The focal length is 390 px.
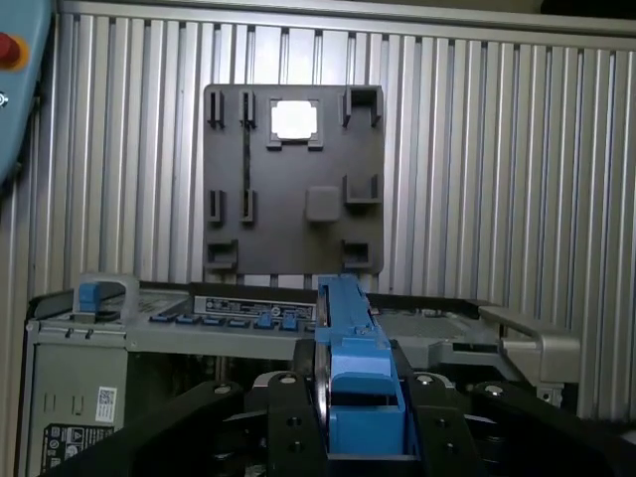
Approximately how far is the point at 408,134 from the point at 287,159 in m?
0.146

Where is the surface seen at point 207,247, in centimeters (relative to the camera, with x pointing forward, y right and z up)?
(41.5, -11.8, -0.5)

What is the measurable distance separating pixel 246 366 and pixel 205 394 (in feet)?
1.138

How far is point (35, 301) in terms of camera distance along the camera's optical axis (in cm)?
28.6

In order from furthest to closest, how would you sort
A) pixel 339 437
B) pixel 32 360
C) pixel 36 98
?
pixel 36 98 > pixel 32 360 > pixel 339 437

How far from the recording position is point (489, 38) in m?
0.465

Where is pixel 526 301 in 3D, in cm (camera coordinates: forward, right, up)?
(47.0, 25.0, -7.0)

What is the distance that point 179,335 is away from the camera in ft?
0.932

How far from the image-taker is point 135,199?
0.451 meters

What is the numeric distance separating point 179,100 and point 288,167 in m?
0.149

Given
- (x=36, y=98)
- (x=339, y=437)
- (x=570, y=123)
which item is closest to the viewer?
(x=339, y=437)

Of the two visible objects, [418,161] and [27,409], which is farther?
[418,161]

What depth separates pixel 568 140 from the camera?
471 millimetres

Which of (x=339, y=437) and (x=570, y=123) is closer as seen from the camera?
(x=339, y=437)

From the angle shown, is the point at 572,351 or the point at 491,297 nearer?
the point at 572,351

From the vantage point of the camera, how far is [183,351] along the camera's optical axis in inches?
11.21

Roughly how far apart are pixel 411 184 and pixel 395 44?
0.547ft

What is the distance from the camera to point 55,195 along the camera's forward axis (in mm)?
447

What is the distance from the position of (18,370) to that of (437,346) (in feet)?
1.527

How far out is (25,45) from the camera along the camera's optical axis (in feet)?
1.334

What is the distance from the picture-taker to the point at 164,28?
454 millimetres

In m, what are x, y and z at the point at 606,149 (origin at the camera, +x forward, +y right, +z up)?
(0.474, 0.351, 0.114)

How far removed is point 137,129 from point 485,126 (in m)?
0.408
